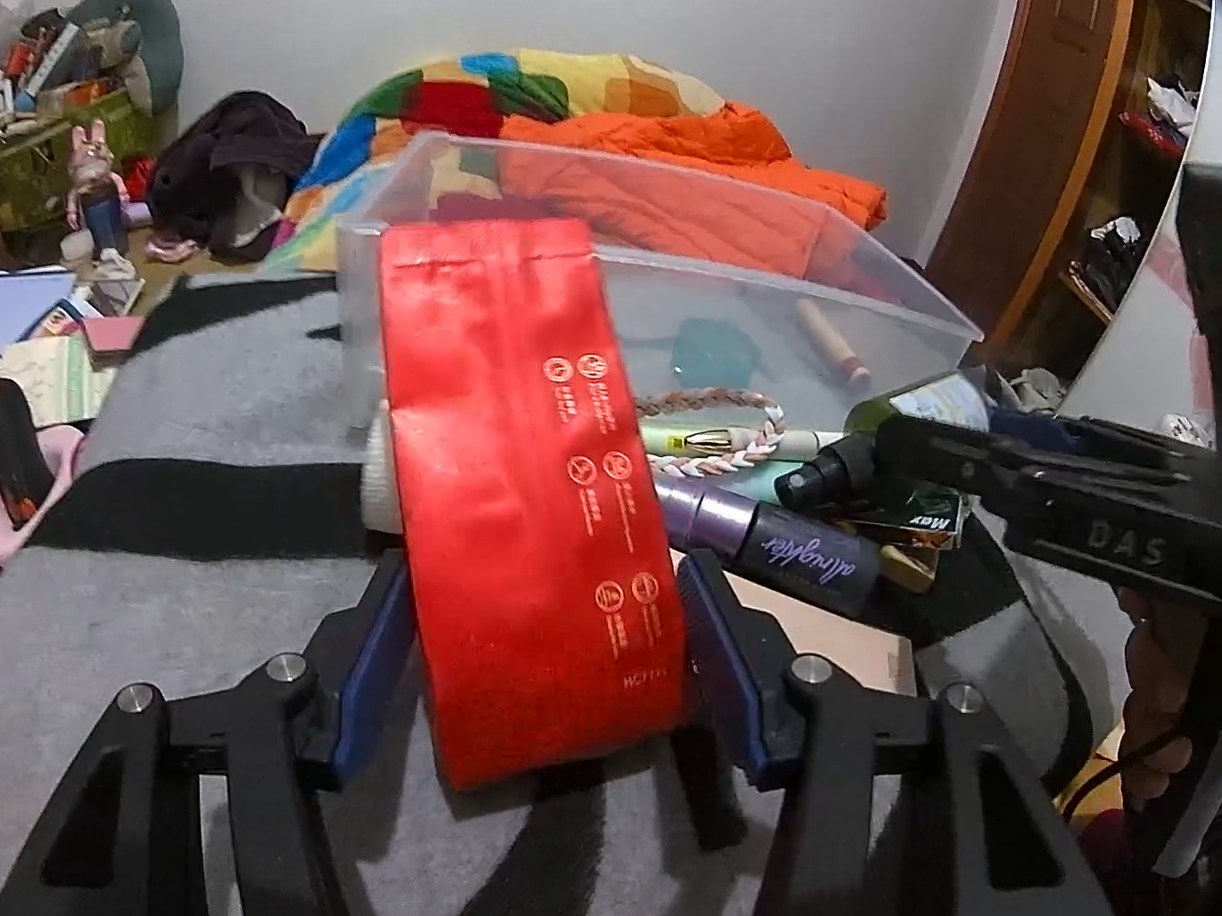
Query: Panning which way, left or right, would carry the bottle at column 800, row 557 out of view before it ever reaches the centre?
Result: left
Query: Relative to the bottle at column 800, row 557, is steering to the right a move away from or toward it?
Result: toward
